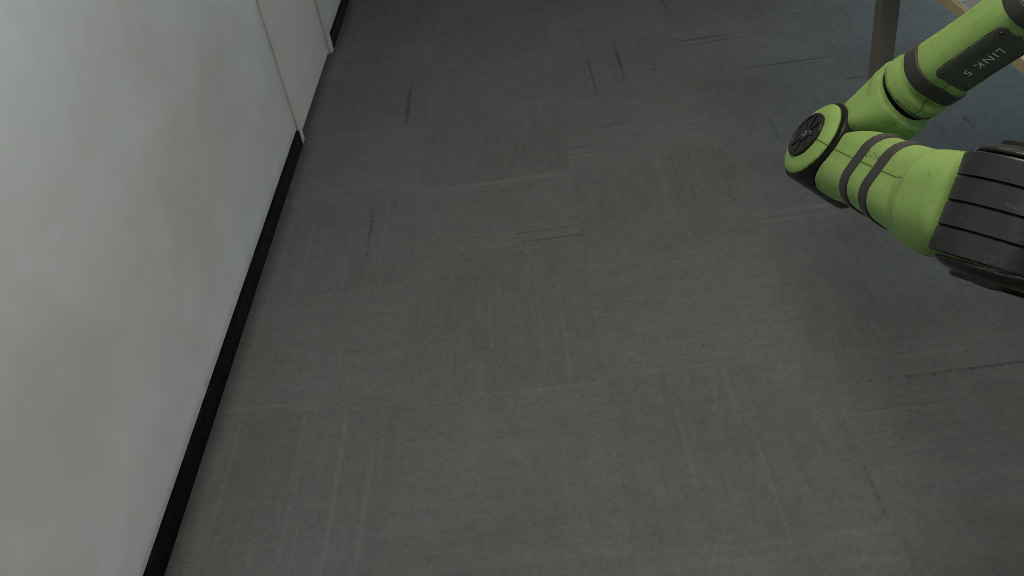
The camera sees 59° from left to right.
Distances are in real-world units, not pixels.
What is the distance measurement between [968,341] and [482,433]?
3.737ft

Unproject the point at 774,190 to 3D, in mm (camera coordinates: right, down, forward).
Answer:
(780, -290, 2697)

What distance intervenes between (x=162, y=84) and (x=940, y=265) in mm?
2001

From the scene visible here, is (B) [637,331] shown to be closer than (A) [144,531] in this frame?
No

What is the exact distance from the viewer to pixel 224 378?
7.669 ft

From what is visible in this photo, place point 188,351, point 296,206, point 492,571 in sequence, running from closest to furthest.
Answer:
point 492,571 < point 188,351 < point 296,206

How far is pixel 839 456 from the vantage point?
188.2 cm

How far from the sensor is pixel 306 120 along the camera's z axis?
11.625 feet

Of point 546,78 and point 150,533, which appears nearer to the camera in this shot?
point 150,533

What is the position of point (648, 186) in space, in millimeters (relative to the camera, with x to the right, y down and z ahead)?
(423, -315, 2813)

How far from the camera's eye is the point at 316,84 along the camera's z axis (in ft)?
12.366

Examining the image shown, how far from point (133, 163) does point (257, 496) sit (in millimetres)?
789

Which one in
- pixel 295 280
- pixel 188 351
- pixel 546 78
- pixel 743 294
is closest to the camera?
pixel 188 351

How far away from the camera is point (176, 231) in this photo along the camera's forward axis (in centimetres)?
219.1

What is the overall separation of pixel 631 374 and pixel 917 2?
7.817 ft

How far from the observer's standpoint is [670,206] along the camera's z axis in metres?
2.708

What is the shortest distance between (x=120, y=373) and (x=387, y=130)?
5.735 ft

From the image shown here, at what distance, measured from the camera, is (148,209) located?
2056 millimetres

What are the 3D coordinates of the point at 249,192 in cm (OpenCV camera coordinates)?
(-79.5, -28.9, 275.1)

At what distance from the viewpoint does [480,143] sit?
10.469 feet

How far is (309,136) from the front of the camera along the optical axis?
11.244 ft

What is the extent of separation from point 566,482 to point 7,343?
109.0 centimetres

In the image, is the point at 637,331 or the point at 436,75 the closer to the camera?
the point at 637,331
